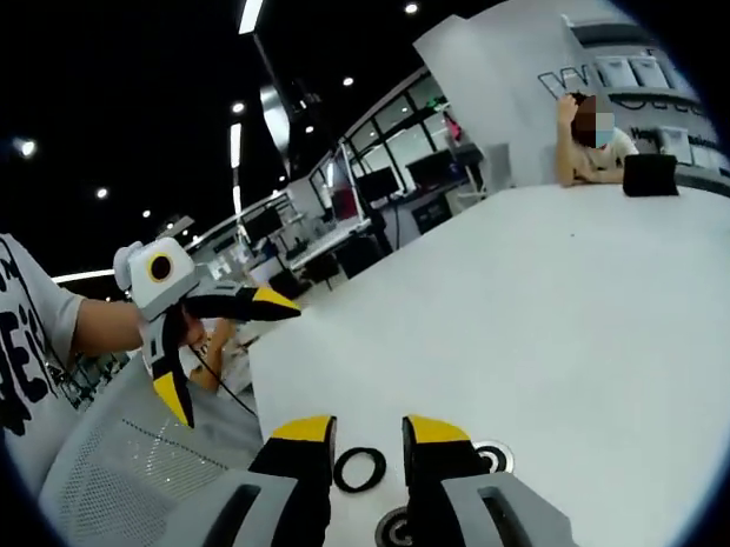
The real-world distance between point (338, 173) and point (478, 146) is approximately 192 centimetres.
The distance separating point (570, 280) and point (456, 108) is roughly 248 centimetres.
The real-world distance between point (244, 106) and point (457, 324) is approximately 288 centimetres.
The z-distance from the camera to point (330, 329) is 44 centimetres.
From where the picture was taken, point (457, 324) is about 30 centimetres away.
